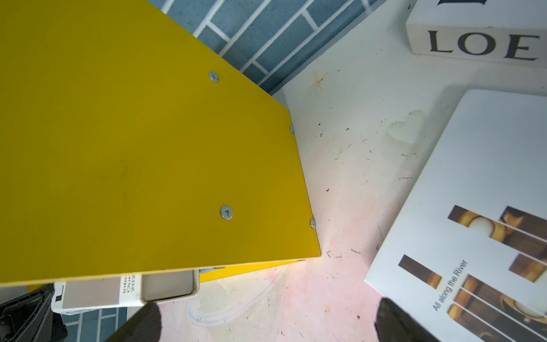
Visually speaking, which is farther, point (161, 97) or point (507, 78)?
point (507, 78)

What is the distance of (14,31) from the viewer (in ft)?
0.358

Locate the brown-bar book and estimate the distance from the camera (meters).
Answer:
[489, 184], 0.166 meters

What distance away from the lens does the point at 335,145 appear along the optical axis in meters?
0.279

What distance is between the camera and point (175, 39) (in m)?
0.199

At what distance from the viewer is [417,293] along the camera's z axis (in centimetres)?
17.6

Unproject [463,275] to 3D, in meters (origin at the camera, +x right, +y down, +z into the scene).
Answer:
(0.138, 0.072, 0.162)

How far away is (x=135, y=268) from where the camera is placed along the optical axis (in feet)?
0.356

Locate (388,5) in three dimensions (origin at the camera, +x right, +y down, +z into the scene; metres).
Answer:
(0.134, -0.181, 0.279)

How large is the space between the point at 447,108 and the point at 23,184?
0.990 feet

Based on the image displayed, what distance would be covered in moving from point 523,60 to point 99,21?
0.313 m

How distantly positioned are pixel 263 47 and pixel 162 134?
23.9cm

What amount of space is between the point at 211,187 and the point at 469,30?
0.769ft

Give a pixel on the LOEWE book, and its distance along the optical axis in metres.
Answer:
[489, 47], 0.192 metres

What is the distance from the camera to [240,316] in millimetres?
313

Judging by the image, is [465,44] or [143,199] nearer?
[143,199]

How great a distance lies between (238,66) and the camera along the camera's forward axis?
35.0 centimetres

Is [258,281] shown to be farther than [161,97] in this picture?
Yes

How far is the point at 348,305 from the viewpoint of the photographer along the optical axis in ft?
0.747
